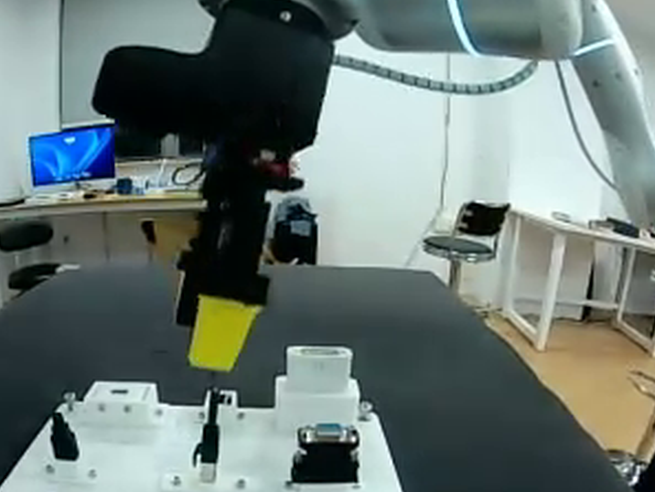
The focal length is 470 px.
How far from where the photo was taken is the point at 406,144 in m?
3.22

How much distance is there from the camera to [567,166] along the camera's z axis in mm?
2921

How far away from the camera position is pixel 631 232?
2534 millimetres

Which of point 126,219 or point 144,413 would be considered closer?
point 144,413

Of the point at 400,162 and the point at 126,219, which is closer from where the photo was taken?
the point at 126,219

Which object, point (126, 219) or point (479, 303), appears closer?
point (126, 219)

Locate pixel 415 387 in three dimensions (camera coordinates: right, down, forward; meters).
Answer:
(0.082, 0.123, 0.400)

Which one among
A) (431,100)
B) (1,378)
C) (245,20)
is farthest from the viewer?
(431,100)

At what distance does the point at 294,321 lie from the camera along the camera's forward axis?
0.55 meters

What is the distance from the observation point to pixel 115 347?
0.44 meters

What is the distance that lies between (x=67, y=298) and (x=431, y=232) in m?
2.94

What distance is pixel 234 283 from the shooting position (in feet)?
0.64

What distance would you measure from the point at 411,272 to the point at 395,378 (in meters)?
0.46

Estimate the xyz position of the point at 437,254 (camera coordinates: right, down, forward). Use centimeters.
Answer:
(53.8, 2.7, 223.7)

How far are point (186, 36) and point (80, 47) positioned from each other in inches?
32.92

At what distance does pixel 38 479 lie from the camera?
21.8cm

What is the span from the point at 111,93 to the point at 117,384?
0.716ft

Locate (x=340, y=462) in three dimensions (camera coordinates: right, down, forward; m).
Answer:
(0.010, 0.119, 0.240)

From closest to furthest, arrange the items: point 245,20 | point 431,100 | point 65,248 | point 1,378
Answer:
point 245,20
point 1,378
point 65,248
point 431,100

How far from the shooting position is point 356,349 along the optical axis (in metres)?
0.48

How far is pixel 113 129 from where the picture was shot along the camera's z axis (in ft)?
9.16

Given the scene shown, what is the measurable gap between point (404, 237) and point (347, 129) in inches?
33.52

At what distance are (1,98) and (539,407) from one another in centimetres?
321.3
